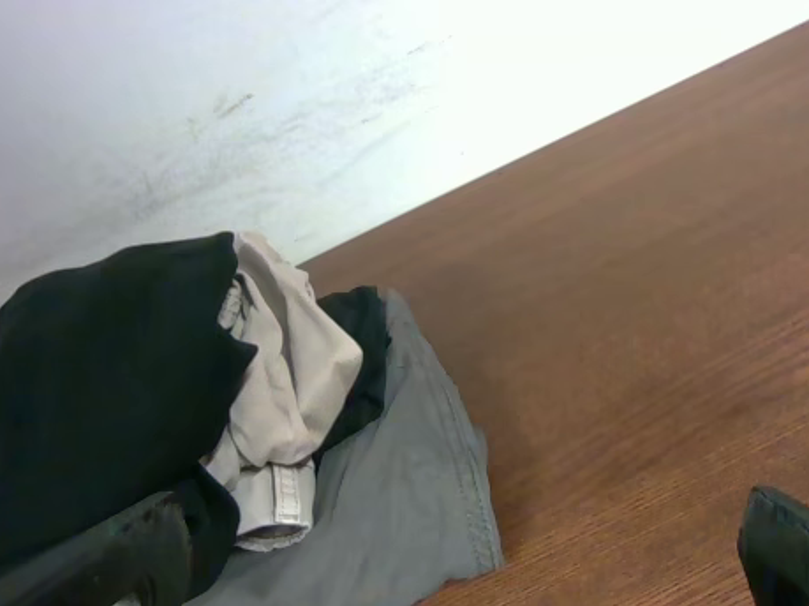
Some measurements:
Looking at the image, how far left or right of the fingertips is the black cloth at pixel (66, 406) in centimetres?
15.3 centimeters left
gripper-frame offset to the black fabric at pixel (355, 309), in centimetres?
7.4 centimeters left, 8.7 centimeters down, 26.8 centimeters forward
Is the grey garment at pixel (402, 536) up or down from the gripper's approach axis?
Down
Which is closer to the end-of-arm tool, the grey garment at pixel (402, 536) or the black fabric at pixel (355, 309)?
The grey garment
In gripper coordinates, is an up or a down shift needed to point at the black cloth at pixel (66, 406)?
Down
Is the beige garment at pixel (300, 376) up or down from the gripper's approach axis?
Down
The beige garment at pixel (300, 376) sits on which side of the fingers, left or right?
Left
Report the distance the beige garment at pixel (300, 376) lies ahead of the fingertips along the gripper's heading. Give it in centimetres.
14.8 centimeters
